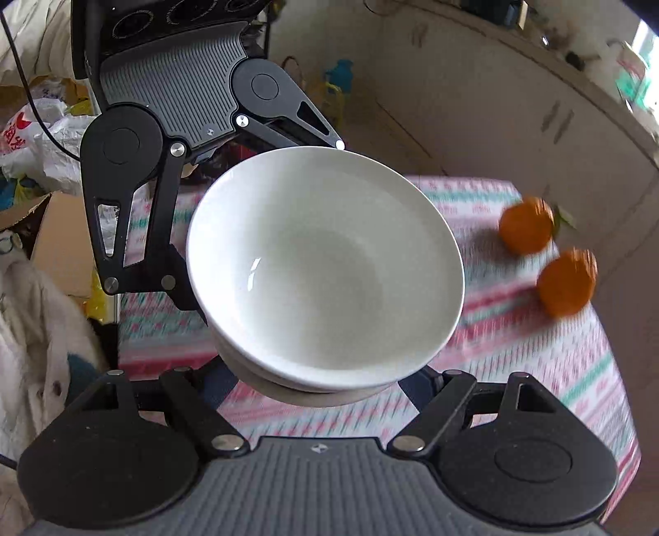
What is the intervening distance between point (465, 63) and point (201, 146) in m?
1.324

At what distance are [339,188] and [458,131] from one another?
4.217 ft

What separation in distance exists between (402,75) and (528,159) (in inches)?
33.76

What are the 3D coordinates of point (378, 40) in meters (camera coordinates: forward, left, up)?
(1.350, -0.346, 1.411)

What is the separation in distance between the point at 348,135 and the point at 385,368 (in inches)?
63.68

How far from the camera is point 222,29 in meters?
0.112

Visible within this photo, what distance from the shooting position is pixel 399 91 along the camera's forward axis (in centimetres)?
137.3

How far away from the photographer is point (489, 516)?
3.3cm

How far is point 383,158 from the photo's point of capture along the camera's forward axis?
1421 mm

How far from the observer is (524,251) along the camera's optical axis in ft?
1.109

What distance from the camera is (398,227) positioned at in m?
0.137

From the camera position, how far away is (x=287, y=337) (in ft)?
0.408

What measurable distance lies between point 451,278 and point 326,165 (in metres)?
0.074

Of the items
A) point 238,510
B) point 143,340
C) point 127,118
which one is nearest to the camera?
point 238,510

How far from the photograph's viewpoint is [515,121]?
2.699 feet

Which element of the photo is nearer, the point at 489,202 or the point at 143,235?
the point at 143,235

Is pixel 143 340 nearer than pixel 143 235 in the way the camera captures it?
Yes

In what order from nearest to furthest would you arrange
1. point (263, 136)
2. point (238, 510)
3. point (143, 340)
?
point (238, 510)
point (263, 136)
point (143, 340)

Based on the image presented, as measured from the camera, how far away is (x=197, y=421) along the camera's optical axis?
65mm

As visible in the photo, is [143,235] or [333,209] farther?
[143,235]

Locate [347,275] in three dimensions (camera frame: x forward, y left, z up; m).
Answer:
(0.141, -0.013, 0.003)

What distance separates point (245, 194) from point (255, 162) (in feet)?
0.048

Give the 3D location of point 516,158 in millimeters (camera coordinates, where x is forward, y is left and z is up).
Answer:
(878, -717, 452)
